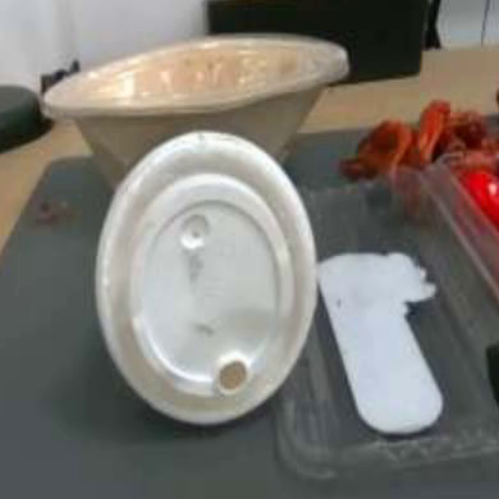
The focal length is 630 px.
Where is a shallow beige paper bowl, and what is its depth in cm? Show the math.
Pixel: (155, 111)
Edges: (77, 124), (325, 85)
Size in pixels = sqrt((325 - 77)^2 + (124 - 85)^2) = 251 px
True size ≈ 16.3 cm
Distance = focal length * true size / size in pixels = 630 * 16.3 / 251 = 40.9 cm
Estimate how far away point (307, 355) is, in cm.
29.3
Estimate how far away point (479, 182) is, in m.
0.364
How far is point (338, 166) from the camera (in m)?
0.474
